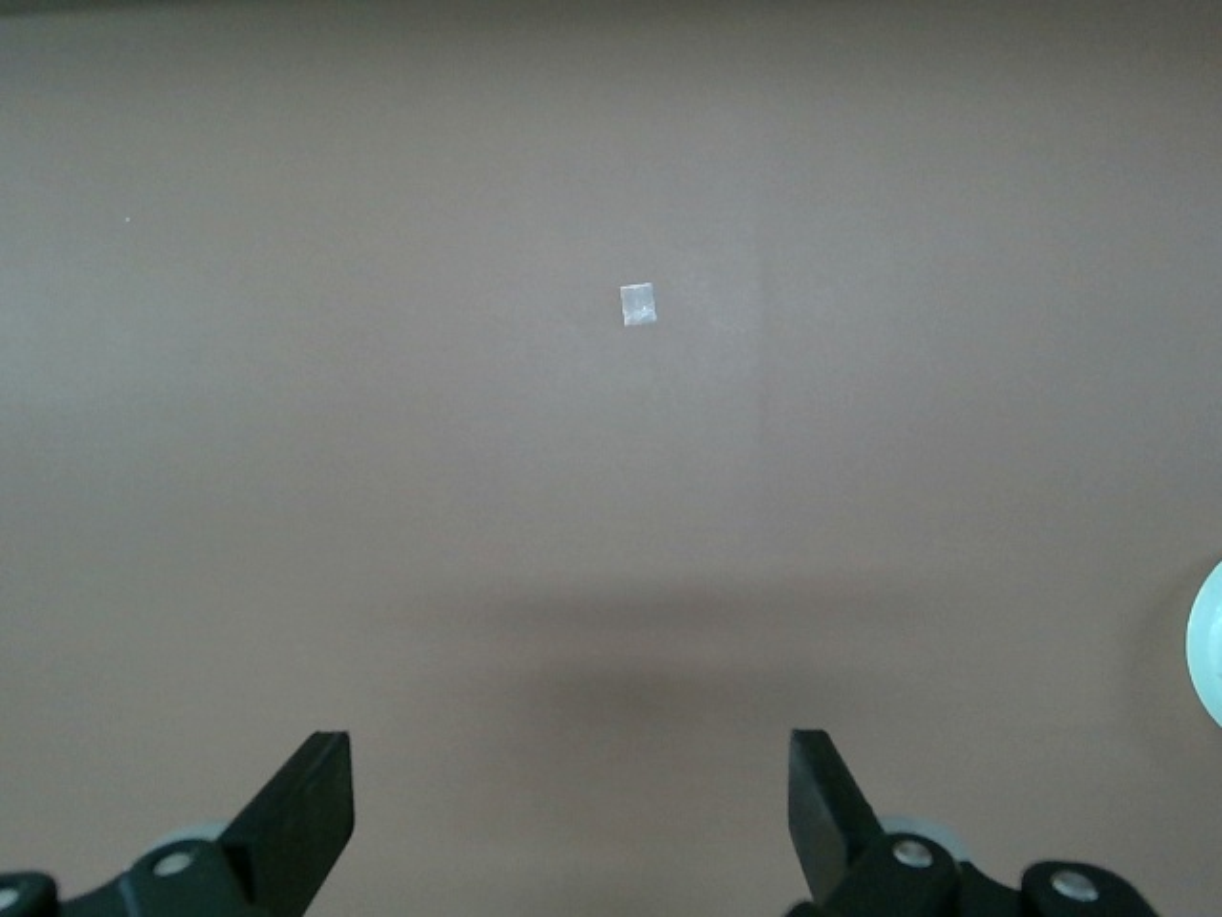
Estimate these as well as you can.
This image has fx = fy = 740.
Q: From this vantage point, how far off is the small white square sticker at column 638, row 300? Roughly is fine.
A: ~0.56 m.
